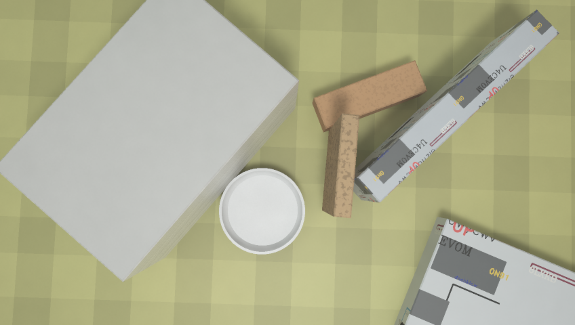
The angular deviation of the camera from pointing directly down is 4°.
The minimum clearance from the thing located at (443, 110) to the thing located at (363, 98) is 7 mm.
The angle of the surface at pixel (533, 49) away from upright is 90°.
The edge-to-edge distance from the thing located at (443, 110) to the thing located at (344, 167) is 3 mm.
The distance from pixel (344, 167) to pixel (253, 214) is 95 mm.
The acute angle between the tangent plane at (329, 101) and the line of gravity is 90°.
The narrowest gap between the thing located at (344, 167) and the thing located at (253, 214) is 13 mm.
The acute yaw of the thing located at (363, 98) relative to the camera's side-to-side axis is 21°.
